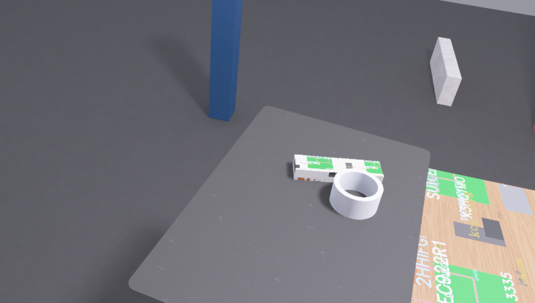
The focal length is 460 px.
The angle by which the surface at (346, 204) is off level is 90 deg.
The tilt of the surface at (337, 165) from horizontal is 0 deg.
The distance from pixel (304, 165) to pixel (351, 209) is 14 centimetres.
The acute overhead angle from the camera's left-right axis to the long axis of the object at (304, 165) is 0 deg.
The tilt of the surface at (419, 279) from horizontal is 0 deg.
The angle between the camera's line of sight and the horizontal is 36 deg.
